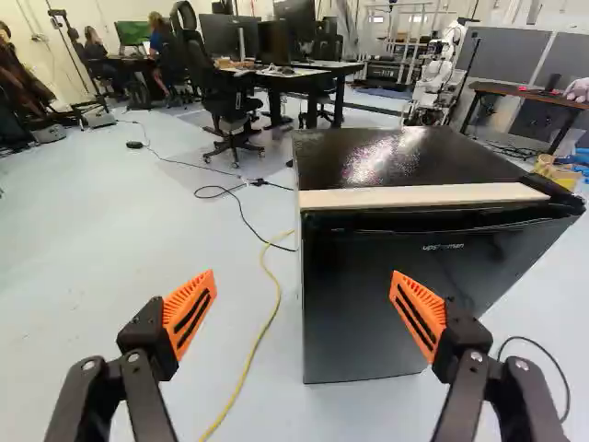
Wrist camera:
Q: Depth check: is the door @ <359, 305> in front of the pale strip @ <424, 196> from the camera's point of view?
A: no
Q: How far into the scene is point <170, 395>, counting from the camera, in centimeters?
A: 77.6 centimeters
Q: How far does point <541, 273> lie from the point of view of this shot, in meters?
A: 1.214 meters
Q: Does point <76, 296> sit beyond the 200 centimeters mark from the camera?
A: no
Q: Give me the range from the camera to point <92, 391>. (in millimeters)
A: 91 millimeters
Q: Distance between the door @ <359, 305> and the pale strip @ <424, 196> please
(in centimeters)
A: 24.9 centimeters
